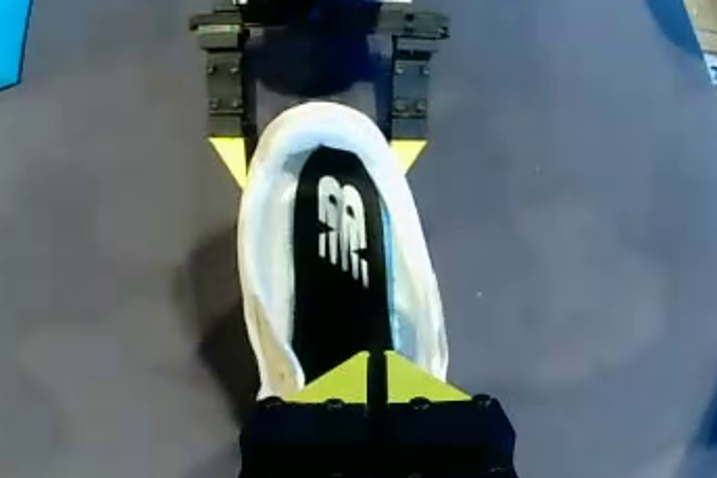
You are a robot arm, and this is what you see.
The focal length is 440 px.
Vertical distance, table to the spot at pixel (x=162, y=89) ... 0.0 centimetres
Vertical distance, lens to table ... 28.4 centimetres
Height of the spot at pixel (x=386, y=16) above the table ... 9.8 centimetres
